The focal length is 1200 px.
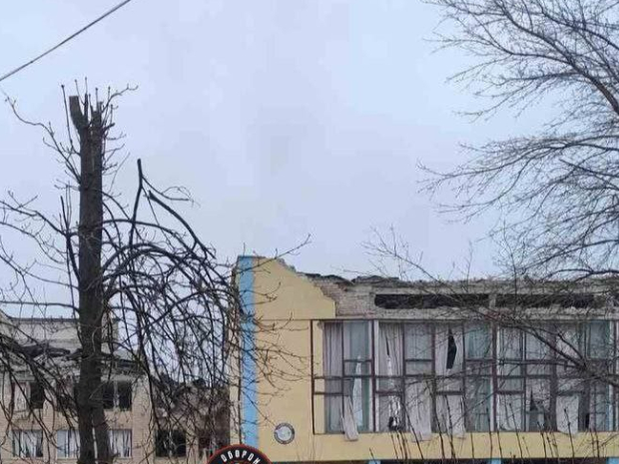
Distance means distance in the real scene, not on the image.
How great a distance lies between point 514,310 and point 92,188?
4.78 m

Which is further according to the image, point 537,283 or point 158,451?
point 537,283

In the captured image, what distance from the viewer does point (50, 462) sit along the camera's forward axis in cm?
992

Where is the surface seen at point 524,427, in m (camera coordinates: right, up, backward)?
(4.88, -4.44, -27.43)

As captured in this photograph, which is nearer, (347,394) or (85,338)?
(85,338)

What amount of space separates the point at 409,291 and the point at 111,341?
2024 cm

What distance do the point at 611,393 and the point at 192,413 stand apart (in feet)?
27.7

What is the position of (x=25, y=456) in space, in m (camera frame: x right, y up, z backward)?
(-2.58, -2.04, -10.82)

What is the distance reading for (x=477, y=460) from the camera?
24397 mm

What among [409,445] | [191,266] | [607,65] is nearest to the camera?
[191,266]

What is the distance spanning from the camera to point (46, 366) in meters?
9.98

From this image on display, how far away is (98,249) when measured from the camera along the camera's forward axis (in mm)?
10114

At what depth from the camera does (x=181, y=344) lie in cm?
936

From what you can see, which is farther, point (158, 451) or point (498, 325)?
point (498, 325)

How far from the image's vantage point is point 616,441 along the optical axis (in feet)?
81.8

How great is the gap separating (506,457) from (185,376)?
2074 cm

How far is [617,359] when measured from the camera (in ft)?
39.5

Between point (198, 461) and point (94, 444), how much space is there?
2.45 m

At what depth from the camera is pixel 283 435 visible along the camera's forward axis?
29353mm

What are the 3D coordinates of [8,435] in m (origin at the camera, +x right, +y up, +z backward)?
(-2.63, -1.78, -10.43)

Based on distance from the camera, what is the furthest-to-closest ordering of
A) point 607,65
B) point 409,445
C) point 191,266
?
1. point 409,445
2. point 607,65
3. point 191,266

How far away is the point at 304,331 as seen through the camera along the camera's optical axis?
29744 millimetres

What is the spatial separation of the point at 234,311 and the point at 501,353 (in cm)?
610
